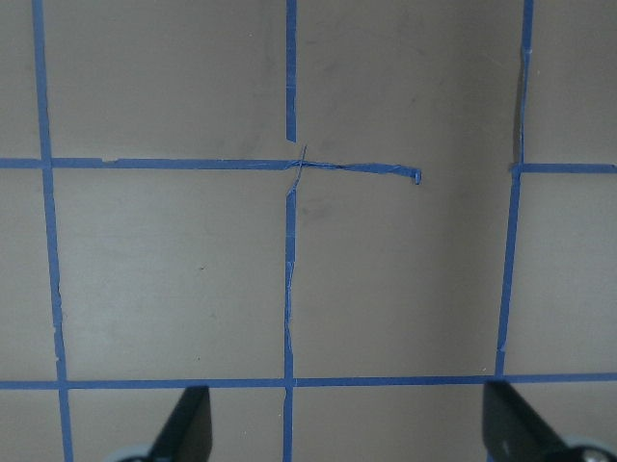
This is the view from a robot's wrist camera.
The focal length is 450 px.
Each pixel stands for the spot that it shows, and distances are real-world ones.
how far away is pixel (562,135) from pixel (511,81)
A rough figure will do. 8 cm.
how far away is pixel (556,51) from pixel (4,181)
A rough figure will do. 57 cm.
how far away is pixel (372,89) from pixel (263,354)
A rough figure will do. 30 cm.
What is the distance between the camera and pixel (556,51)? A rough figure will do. 45 cm.
